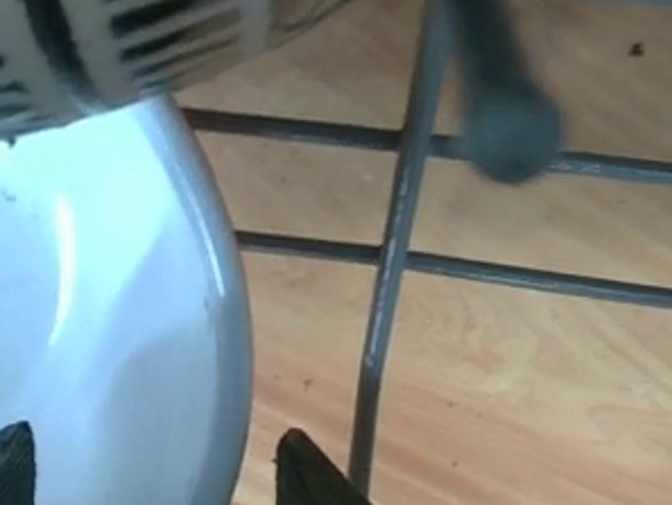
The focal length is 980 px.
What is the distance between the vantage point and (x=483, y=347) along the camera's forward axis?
0.23 m

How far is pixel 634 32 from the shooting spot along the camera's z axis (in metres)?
0.17

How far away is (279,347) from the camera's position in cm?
24.1

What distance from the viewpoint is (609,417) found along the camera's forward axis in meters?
0.24

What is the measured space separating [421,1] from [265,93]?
34mm

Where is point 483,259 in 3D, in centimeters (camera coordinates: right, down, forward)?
(3.0, 0.2, 21.3)

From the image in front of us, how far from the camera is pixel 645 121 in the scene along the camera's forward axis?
185 mm

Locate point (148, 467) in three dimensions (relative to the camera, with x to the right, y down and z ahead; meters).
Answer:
(-0.028, 0.032, 0.141)

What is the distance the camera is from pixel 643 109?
183 mm

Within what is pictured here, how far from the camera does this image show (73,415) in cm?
15.6

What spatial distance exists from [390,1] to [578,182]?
53 mm

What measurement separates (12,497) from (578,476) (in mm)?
176

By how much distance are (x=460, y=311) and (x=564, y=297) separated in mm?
22

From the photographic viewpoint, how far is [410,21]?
175 mm

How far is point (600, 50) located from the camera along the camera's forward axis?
0.18 metres

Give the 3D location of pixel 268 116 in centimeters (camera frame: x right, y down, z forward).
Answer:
(-1.4, -2.6, 19.1)
